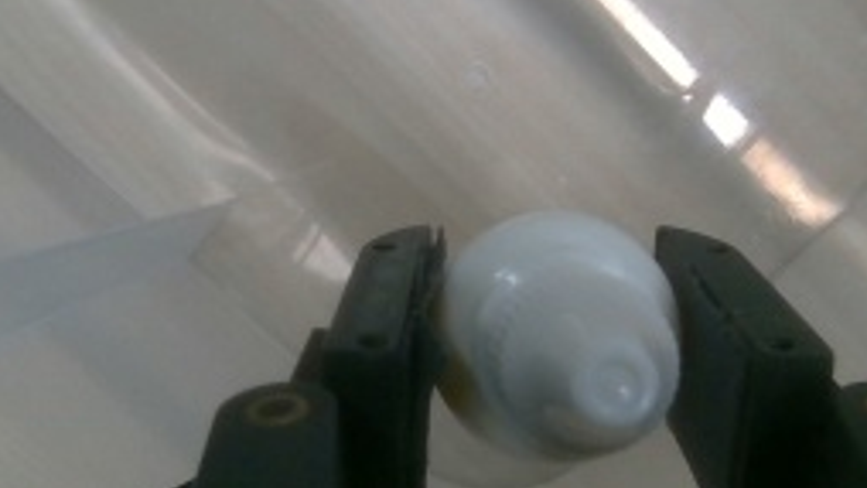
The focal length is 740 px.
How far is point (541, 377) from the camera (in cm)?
7.7
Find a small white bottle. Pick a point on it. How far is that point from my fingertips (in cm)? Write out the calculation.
Where the fingertips would meet: pixel (531, 292), depth ≈ 11.2 cm
Small white bottle: pixel (558, 302), depth ≈ 8.0 cm
Ahead = object depth - fingertip depth = 8.0 - 11.2 = -3.2 cm
Right of the fingertips ≈ 0.0 cm
Down from the fingertips ≈ -0.1 cm
Distance = √(ahead² + right² + down²) = √((-3.2)² + 0.0² + (-0.1)²) = 3.2 cm
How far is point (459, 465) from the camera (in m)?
0.169
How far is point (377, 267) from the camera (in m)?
0.094
